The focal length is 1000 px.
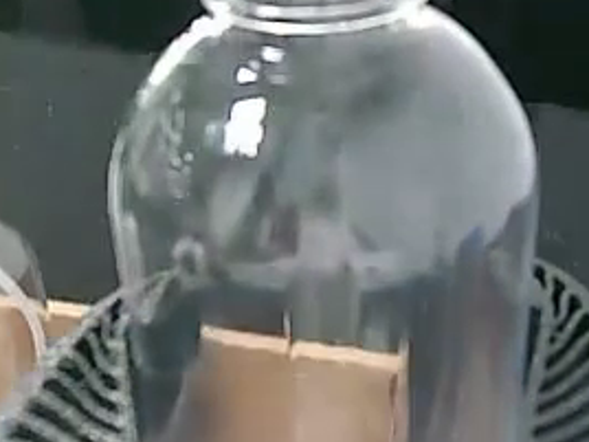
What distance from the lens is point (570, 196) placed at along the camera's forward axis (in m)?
0.399

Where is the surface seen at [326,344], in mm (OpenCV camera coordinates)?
(4, 15, 127)

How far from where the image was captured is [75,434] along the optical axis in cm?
12.2

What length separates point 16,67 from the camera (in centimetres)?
50.7

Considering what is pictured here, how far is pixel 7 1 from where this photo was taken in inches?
27.68

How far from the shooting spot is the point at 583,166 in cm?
41.5

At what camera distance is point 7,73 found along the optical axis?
0.501 metres

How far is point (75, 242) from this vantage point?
1.298 ft

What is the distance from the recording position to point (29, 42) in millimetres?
529

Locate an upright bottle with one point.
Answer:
(321, 170)
